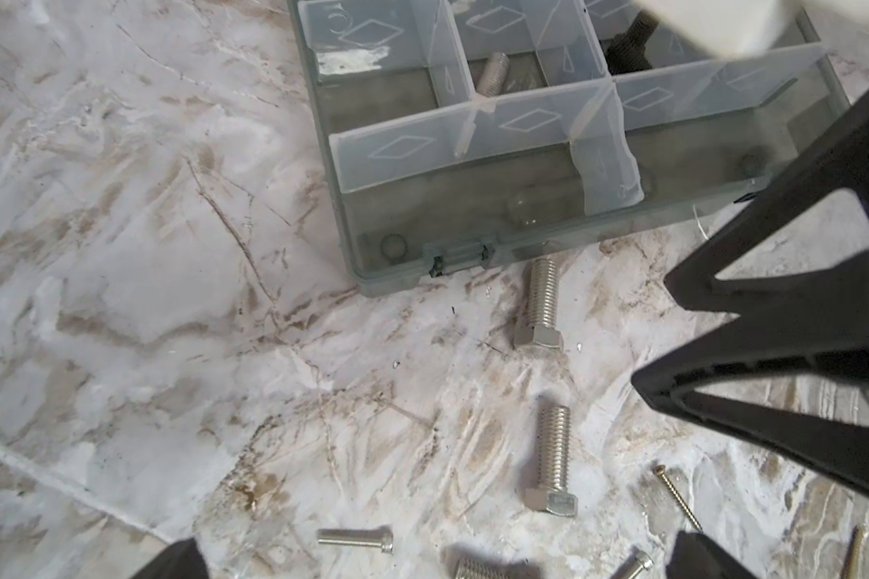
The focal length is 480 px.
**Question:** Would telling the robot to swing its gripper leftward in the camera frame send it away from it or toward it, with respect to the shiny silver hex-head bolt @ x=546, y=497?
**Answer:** away from it

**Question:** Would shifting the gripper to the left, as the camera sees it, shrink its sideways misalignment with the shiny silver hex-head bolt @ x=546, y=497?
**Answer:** no

